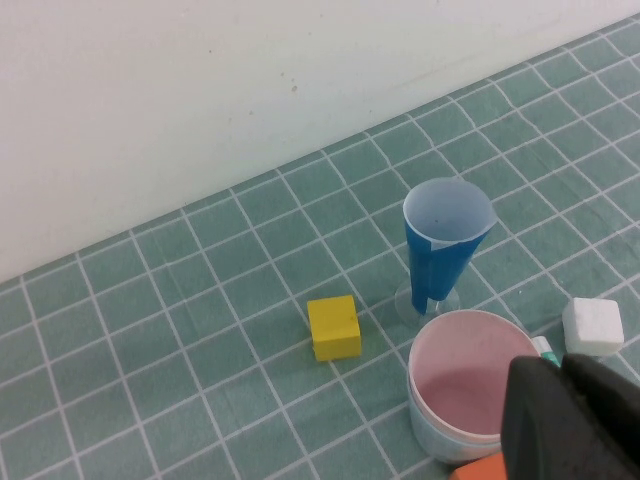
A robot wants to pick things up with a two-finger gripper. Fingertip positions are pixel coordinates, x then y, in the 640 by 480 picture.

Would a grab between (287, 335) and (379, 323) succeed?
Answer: No

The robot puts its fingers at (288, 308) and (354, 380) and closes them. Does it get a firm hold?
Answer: Yes

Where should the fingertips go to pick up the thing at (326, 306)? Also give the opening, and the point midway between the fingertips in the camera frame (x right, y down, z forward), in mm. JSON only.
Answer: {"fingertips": [[322, 382], [335, 293]], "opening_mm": 79, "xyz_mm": [5, 70, 481]}

